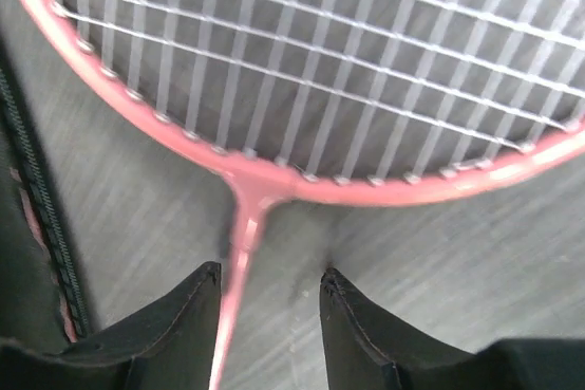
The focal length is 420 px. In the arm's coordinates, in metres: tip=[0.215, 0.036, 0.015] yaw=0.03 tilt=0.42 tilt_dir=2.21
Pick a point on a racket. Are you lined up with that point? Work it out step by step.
Racket: pixel (353, 90)
Spot straight below the gripper: (272, 269)
Gap right in the image ≈ 0.023 m
Gap up in the image ≈ 0.066 m
Image right, in the arm's axes = (cos(yaw), sin(yaw)) = (cos(0.03), sin(0.03)) = (1.000, 0.030)
Image up, in the arm's axes = (-sin(yaw), cos(yaw)) = (-0.030, 1.000)
Move = gap right × image right + gap up × image up = 0.023 × (1.000, 0.030) + 0.066 × (-0.030, 1.000) = (0.021, 0.067) m
Target = tip + move = (0.215, 0.036) + (0.021, 0.067) = (0.236, 0.103) m
Distance to move = √(0.021² + 0.067²) = 0.070 m
Lined up (within 0.02 m)? 0.070 ≥ 0.02, so no
